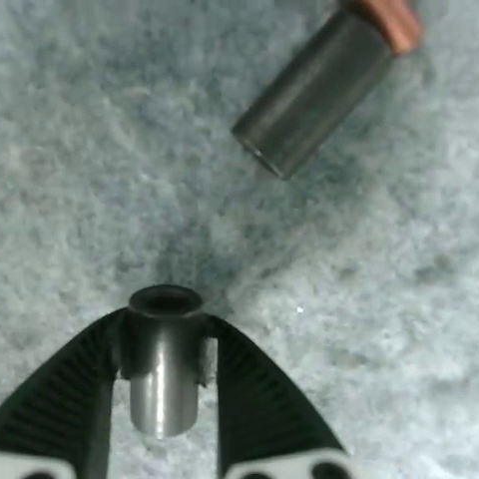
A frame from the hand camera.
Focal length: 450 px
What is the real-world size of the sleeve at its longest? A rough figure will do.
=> 4cm
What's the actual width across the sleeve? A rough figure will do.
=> 2cm
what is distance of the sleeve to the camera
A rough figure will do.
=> 11cm
